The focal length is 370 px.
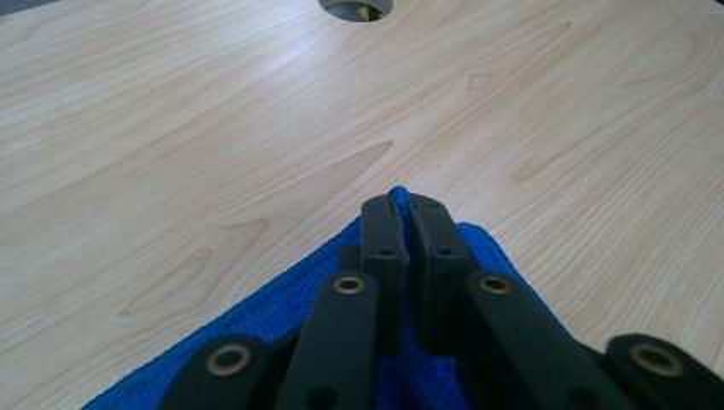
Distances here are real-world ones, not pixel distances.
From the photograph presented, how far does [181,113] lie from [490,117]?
16.0 centimetres

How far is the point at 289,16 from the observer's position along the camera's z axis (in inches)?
8.88

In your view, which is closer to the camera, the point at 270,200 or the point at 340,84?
the point at 270,200

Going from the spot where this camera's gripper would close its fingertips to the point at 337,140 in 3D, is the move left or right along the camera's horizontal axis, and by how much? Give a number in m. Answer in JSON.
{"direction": "left", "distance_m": 0.022}

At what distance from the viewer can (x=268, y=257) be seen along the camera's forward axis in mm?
148

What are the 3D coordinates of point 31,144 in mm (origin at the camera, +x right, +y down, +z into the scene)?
(-145, -26, 162)

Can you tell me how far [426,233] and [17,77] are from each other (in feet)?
0.704

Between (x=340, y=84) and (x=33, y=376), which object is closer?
(x=33, y=376)

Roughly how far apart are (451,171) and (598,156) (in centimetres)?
8.5

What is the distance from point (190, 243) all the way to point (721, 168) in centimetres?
27.3

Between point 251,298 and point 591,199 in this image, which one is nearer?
point 251,298

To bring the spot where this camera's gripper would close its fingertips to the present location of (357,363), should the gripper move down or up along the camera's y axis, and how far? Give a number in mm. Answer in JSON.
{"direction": "down", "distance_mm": 17}

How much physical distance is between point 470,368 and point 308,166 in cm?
12.0

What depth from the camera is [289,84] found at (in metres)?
0.197

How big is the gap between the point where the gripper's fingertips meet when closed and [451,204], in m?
0.066

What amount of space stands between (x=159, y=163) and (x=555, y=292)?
0.181 m

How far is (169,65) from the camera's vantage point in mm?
194

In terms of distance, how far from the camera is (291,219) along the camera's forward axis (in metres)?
0.158

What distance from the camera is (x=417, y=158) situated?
0.596 ft

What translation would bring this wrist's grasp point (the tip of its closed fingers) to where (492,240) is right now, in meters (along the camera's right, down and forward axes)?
(0.043, 0.008, 0.037)

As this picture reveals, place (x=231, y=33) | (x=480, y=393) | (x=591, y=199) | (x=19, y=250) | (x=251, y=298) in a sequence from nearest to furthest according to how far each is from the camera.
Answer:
(x=480, y=393) < (x=251, y=298) < (x=19, y=250) < (x=591, y=199) < (x=231, y=33)

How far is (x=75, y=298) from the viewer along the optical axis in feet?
0.435

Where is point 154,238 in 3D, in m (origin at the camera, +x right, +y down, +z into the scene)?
(-0.082, 0.014, 0.147)

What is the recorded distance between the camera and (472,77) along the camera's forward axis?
21.6cm

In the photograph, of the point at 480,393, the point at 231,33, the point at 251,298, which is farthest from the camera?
the point at 231,33

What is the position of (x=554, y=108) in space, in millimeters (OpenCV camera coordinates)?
(111, -55, 210)

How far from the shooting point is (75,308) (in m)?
0.131
